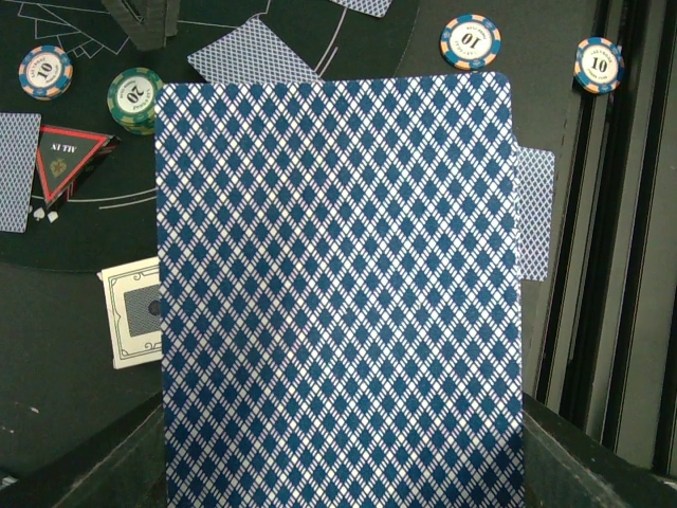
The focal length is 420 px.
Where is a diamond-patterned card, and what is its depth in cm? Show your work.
Location: (336, 232)
Opposite edges: (163, 298), (519, 289)
Size in the image = sqrt((519 - 163)**2 + (298 - 289)**2) = 356 px
Actual size ~ 6.0 cm
Distance = focal length * actual size / size in the image = 420 * 6.0 / 356 = 7.1 cm
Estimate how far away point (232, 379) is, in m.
0.070
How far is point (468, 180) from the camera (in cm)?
7.0
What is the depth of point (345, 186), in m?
0.070
